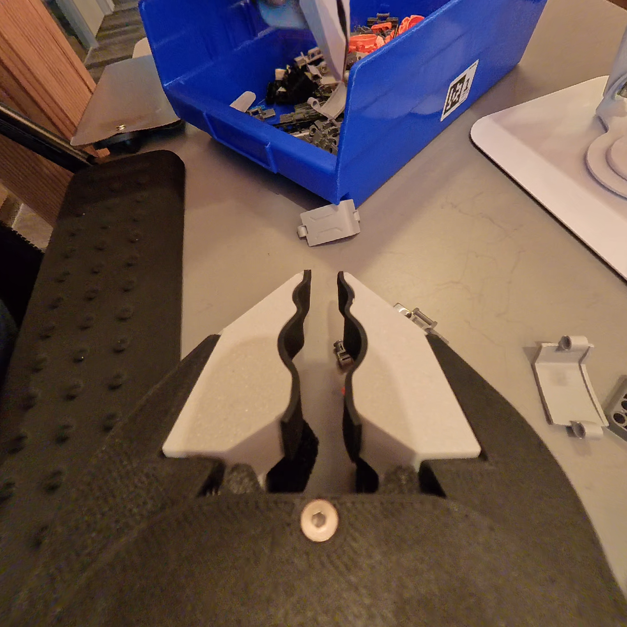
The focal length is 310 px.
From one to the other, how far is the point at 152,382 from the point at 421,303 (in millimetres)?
164

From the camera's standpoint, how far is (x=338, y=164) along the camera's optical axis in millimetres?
185

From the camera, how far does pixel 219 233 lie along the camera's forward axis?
249 mm

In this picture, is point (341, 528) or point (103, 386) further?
point (103, 386)

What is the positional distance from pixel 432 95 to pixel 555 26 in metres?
0.275

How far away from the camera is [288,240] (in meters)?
0.236

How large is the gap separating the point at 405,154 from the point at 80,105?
1.848 ft

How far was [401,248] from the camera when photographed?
217mm

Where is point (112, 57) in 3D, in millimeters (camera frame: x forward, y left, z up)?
(2802, 1794, 2300)

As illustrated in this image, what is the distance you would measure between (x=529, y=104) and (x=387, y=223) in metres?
0.184

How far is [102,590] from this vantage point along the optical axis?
4.4 centimetres

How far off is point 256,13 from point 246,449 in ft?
1.248

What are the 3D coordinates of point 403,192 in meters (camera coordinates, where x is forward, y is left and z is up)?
(0.243, -0.071, 0.096)

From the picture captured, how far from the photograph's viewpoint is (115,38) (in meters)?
3.027

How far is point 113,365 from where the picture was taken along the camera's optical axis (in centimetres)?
18.2

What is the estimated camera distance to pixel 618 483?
0.138 m

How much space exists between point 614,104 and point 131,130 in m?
0.417

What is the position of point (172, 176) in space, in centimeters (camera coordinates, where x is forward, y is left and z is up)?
(27.2, 12.1, 11.9)

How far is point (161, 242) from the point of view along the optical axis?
231 mm

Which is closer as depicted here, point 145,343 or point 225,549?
point 225,549
